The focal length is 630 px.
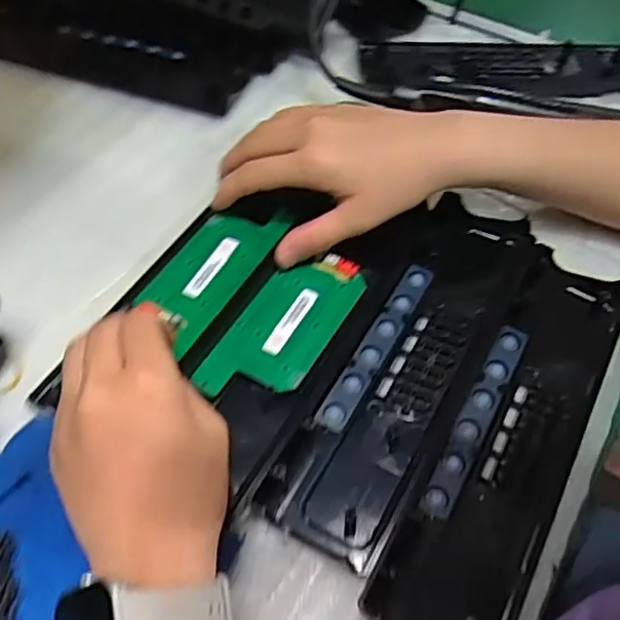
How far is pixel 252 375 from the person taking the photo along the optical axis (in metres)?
0.365

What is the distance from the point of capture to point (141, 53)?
529mm

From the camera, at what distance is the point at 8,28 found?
0.549m

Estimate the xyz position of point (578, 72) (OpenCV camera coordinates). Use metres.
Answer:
(0.222, -0.196, 0.523)

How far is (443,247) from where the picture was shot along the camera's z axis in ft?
1.382

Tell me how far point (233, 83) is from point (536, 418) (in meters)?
0.341

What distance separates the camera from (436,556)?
0.306 metres

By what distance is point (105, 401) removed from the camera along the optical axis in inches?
10.17

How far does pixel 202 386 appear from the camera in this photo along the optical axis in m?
0.354

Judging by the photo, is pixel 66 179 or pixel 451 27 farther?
pixel 451 27

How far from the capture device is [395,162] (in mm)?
366

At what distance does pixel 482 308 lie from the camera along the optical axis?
0.392 metres

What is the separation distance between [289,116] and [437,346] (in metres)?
0.175

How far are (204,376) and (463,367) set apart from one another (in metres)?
0.149

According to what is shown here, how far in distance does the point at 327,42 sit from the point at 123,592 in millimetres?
453

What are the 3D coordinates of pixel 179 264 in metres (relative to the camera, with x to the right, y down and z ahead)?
(-0.084, -0.029, 0.405)

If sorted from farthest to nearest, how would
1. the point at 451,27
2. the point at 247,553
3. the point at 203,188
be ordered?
the point at 451,27
the point at 203,188
the point at 247,553

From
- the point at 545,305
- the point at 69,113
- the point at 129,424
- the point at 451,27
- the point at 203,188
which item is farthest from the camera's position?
the point at 451,27

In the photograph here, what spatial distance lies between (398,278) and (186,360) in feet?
0.476

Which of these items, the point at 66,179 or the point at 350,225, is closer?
the point at 350,225

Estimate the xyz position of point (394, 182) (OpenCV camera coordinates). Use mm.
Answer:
(50, -75, 371)

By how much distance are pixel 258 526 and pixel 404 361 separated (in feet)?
0.405

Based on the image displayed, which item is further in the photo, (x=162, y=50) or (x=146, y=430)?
(x=162, y=50)
